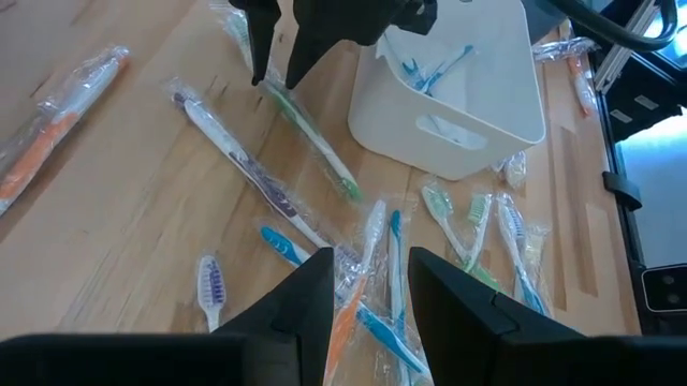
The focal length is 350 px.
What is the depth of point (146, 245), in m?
0.200
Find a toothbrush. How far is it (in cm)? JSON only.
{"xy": [210, 282], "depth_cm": 20.3}
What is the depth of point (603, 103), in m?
0.501
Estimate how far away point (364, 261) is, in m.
0.249
